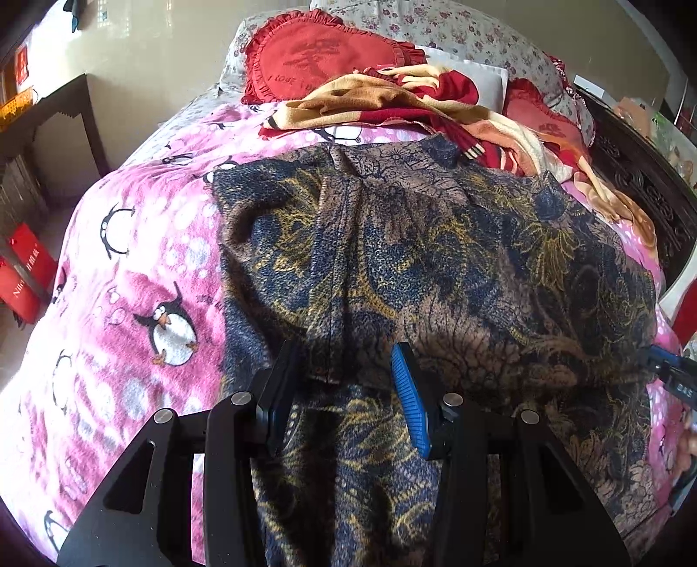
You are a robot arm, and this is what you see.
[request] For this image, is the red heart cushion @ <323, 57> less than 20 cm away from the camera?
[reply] no
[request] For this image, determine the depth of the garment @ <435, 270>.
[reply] 14.0 cm
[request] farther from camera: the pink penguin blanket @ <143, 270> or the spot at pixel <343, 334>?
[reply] the pink penguin blanket @ <143, 270>
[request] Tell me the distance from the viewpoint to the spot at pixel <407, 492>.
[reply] 10.6 cm
